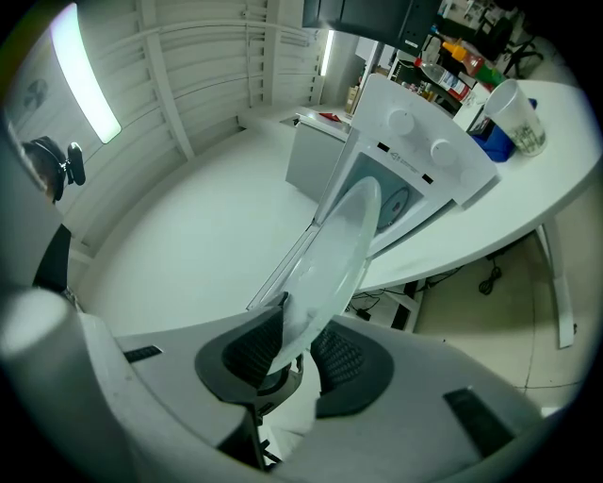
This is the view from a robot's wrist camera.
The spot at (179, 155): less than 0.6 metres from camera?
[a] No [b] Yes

[a] No

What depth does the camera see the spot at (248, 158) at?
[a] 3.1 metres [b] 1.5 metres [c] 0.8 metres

[b] 1.5 metres

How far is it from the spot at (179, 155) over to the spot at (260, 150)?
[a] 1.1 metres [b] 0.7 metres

[a] 1.1 metres

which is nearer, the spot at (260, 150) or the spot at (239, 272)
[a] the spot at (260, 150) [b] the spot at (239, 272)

[b] the spot at (239, 272)

